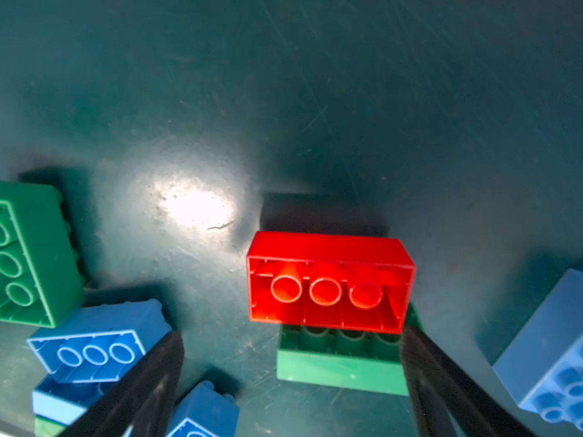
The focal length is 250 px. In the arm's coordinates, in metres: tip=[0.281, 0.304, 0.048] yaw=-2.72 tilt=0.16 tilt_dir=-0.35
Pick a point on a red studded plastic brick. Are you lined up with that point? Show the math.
Red studded plastic brick: at (329, 281)
Where the gripper would land: (281, 327)
Gap right in the image ≈ 0.018 m
Gap up in the image ≈ 0.019 m
Image right, in the arm's axes = (cos(yaw), sin(yaw)) = (cos(-2.72), sin(-2.72)) = (-0.912, -0.409)
Image up, in the arm's axes = (-sin(yaw), cos(yaw)) = (0.409, -0.912)
Move = gap right × image right + gap up × image up = 0.018 × (-0.912, -0.409) + 0.019 × (0.409, -0.912) = (-0.009, -0.025) m
Goal = tip + move = (0.281, 0.304) + (-0.009, -0.025) = (0.272, 0.279) m
Distance to move = √((-0.009)² + (-0.025)²) = 0.027 m
Lined up (within 0.02 m)? 0.027 ≥ 0.02, so no
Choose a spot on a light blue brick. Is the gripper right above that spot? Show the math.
Light blue brick: at (204, 417)
Where the gripper would land: (281, 327)
Gap right in the image ≈ -0.044 m
Gap up in the image ≈ -0.074 m
Image right, in the arm's axes = (cos(yaw), sin(yaw)) = (cos(-2.72), sin(-2.72)) = (-0.912, -0.409)
Image up, in the arm's axes = (-sin(yaw), cos(yaw)) = (0.409, -0.912)
Move = gap right × image right + gap up × image up = -0.044 × (-0.912, -0.409) + (-0.074) × (0.409, -0.912) = (0.010, 0.085) m
Goal = tip + move = (0.281, 0.304) + (0.010, 0.085) = (0.291, 0.389) m
Distance to move = √(0.010² + 0.085²) = 0.086 m
Lined up (within 0.02 m)? 0.086 ≥ 0.02, so no
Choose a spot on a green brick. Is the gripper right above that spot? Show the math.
Green brick: at (11, 228)
Where the gripper would land: (281, 327)
Gap right in the image ≈ -0.118 m
Gap up in the image ≈ 0.034 m
Image right, in the arm's axes = (cos(yaw), sin(yaw)) = (cos(-2.72), sin(-2.72)) = (-0.912, -0.409)
Image up, in the arm's axes = (-sin(yaw), cos(yaw)) = (0.409, -0.912)
Move = gap right × image right + gap up × image up = -0.118 × (-0.912, -0.409) + 0.034 × (0.409, -0.912) = (0.122, 0.017) m
Goal = tip + move = (0.281, 0.304) + (0.122, 0.017) = (0.403, 0.321) m
Distance to move = √(0.122² + 0.017²) = 0.123 m
Lined up (within 0.02 m)? 0.123 ≥ 0.02, so no
